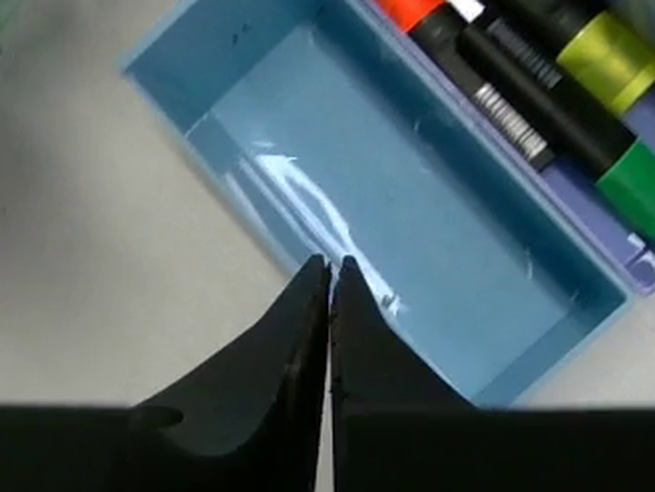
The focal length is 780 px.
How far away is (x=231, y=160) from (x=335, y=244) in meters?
0.06

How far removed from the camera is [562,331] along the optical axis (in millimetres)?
276

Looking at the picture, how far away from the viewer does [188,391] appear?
0.286ft

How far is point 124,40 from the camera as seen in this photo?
33.8cm

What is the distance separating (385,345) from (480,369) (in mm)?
209

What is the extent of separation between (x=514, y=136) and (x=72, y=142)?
189 millimetres

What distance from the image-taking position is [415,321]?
0.31 m

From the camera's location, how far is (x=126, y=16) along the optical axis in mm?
338

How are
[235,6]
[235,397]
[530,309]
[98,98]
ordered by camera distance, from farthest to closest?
[98,98]
[530,309]
[235,6]
[235,397]

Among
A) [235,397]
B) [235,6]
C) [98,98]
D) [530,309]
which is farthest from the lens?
[98,98]

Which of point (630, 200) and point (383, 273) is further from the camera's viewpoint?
point (383, 273)

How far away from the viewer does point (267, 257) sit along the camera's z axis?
12.73 inches

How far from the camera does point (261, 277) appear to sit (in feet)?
1.06

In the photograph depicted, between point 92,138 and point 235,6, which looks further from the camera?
point 92,138

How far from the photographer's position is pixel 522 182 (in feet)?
0.76

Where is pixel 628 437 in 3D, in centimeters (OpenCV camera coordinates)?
(1.3, 0.8, 3.3)

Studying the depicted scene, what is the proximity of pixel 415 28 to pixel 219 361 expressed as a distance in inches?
8.80

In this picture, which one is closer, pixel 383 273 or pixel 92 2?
pixel 383 273

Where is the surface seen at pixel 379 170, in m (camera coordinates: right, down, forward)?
(0.021, -0.030, 0.311)

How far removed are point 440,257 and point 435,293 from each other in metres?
0.01

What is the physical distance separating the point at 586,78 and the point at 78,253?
22.1 cm

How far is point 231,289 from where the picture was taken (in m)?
0.33

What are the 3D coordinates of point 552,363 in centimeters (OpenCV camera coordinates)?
(6.8, 3.5, 23.5)
